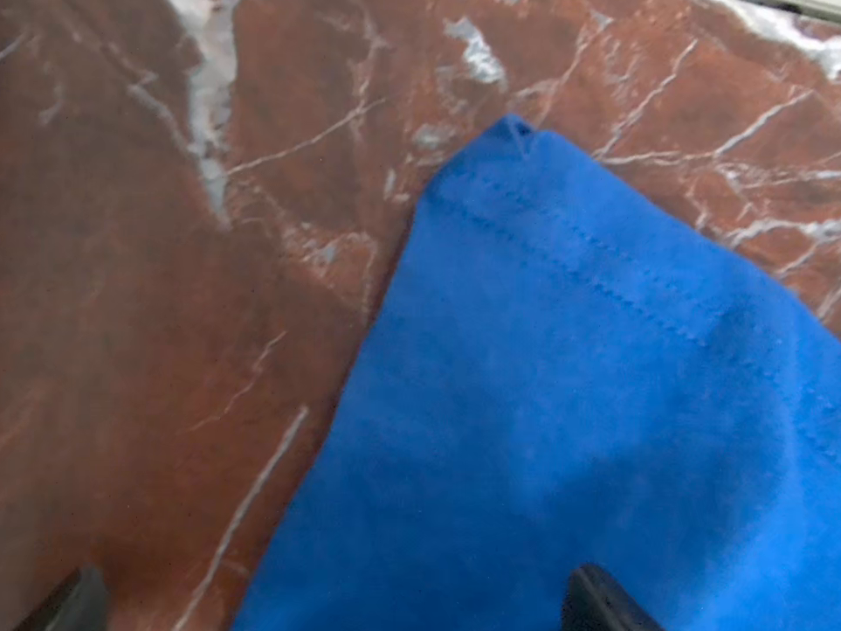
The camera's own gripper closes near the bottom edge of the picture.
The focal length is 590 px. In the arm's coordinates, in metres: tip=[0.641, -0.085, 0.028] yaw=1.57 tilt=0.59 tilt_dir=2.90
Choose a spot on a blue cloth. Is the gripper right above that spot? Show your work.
Blue cloth: pixel (600, 401)
Where the gripper would land: (324, 581)
Error right in the image ≈ 0.053 m
Error up in the image ≈ 0.028 m
Image right, in the arm's axes = (cos(yaw), sin(yaw)) = (cos(1.57), sin(1.57)) = (0.001, 1.000)
Image up, in the arm's axes = (-sin(yaw), cos(yaw)) = (-1.000, 0.001)
Move = error right · image right + error up · image up = 0.053 · (0.001, 1.000) + 0.028 · (-1.000, 0.001) = (-0.028, 0.053) m
Target = tip + move = (0.641, -0.085) + (-0.028, 0.053) = (0.613, -0.032) m
Length of the move = √((-0.028)² + 0.053²) = 0.060 m
Lined up (within 0.02 m)? 0.060 ≥ 0.02, so no
